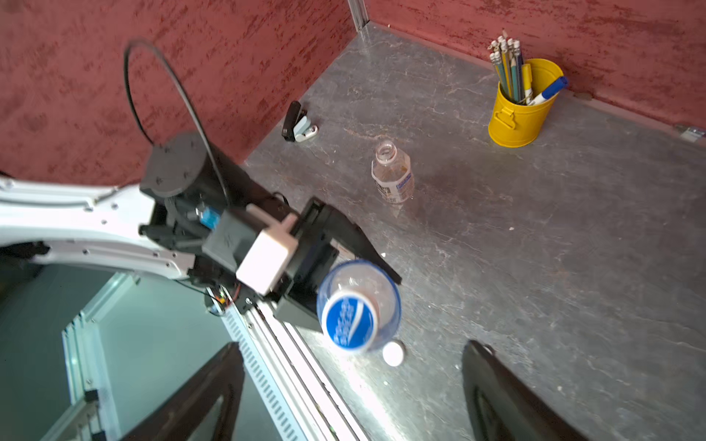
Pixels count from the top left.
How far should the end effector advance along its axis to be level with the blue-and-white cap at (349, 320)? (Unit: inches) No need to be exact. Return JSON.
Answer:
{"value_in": 1}
